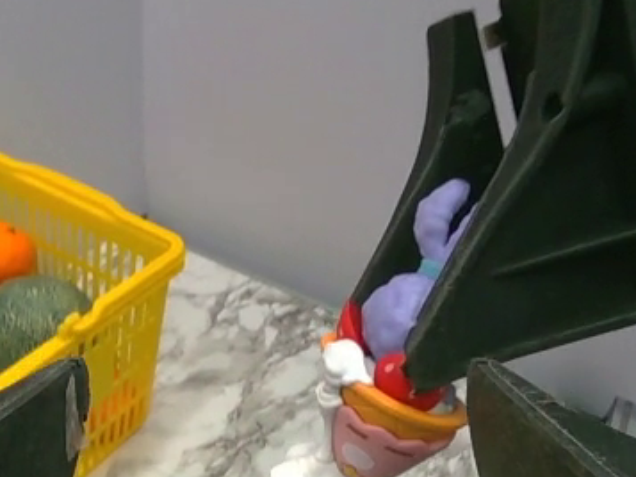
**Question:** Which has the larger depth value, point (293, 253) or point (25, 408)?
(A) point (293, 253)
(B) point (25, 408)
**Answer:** (A)

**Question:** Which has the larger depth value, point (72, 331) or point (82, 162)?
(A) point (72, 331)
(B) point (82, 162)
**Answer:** (B)

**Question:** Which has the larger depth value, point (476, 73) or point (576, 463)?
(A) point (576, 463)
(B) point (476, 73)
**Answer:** (B)

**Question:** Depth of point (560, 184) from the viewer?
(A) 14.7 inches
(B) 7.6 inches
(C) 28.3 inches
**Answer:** (B)

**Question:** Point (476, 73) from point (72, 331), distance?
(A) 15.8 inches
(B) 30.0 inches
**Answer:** (A)

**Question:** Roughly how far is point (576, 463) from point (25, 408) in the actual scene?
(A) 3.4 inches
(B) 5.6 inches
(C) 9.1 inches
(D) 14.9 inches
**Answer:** (A)

